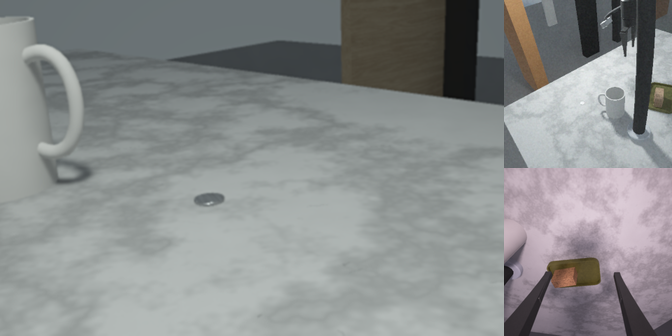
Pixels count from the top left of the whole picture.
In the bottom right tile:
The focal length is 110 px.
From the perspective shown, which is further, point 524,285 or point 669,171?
point 524,285

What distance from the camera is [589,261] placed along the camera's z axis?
35.6 cm

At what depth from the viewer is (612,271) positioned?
0.40 metres

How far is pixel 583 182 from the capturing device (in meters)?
0.25

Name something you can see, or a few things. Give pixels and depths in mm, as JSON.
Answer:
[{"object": "tray", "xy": [582, 269], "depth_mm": 391}, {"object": "box", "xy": [564, 277], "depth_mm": 354}]

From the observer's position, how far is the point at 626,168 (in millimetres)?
230

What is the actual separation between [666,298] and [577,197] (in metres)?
0.55

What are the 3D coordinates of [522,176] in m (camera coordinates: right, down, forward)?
(-0.140, -0.163, 0.245)

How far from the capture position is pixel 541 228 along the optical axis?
31.2cm

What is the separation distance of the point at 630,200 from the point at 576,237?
17.0 cm

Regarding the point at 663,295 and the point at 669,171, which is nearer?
the point at 669,171

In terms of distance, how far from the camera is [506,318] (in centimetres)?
60.9

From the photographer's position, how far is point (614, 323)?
2.067 ft

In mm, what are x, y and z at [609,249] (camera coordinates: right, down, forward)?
(69, -7, 346)

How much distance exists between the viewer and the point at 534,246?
347mm

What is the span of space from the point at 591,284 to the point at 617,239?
198mm

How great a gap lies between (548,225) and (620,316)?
57.8 cm
